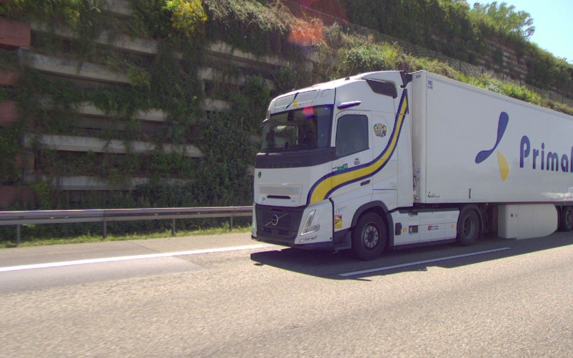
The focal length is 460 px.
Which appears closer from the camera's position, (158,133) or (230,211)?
(230,211)

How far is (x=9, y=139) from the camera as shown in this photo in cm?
1385

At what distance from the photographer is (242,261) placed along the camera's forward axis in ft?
28.8

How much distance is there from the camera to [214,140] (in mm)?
17936

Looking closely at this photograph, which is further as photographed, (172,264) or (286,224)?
(286,224)

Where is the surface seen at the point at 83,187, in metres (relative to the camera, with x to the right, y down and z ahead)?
(-6.61, 0.28, 15.18)

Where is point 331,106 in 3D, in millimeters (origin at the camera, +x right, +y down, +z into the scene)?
(909, -1391, 9150)

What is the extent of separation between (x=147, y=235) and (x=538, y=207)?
38.6ft

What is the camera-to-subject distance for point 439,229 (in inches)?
419

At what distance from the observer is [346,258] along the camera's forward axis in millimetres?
9134

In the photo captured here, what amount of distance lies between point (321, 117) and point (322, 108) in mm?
1910

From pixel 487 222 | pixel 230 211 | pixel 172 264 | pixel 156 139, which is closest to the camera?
pixel 172 264

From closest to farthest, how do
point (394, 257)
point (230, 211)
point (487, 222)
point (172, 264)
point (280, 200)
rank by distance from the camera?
1. point (172, 264)
2. point (394, 257)
3. point (280, 200)
4. point (487, 222)
5. point (230, 211)

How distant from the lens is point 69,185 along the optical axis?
14.9m

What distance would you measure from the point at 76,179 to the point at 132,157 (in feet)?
6.56

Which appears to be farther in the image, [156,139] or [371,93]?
[156,139]

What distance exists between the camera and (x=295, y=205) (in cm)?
951

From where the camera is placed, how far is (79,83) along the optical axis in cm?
1631

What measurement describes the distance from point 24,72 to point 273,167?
9.22m

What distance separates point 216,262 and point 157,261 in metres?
1.08

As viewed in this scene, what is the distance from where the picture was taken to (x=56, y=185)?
48.0 feet

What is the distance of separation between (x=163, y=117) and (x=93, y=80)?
8.76ft

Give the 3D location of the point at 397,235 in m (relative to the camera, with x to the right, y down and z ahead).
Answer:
(2.39, 1.17, 9.69)
